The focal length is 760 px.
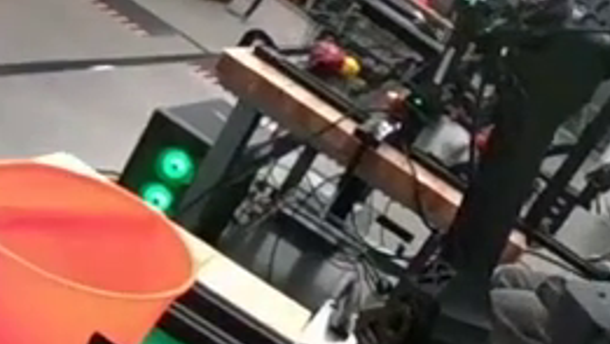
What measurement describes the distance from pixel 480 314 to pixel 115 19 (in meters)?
4.32

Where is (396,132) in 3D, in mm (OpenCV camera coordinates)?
(211, -91, 1762)

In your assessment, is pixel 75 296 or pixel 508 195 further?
pixel 508 195

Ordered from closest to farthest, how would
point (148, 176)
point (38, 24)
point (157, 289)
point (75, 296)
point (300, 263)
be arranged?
point (75, 296), point (157, 289), point (148, 176), point (300, 263), point (38, 24)

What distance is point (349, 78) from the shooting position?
2051mm

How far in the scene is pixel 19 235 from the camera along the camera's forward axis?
0.59 metres

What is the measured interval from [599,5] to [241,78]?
3.994 feet

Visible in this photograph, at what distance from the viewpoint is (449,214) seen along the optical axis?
5.354 feet

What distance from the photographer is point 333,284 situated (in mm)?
2682

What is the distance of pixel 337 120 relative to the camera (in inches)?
67.03

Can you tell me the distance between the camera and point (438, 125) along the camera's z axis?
202.2cm

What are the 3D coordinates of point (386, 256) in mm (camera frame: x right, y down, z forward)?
(315, 322, 2920)

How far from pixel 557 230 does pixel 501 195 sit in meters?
1.56

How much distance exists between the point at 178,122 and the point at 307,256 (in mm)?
742

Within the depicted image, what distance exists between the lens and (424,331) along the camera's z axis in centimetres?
59.5

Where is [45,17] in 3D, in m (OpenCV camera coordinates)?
(-1.198, -0.719, 4.124)

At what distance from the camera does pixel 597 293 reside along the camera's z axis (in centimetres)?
41.2

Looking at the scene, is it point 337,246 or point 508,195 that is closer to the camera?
point 508,195

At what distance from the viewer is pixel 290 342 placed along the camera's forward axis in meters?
0.72

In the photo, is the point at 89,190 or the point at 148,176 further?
the point at 148,176

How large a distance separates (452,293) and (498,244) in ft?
0.19

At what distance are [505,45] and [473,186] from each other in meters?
0.12

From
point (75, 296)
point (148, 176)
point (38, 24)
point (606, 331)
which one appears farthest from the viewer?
point (38, 24)
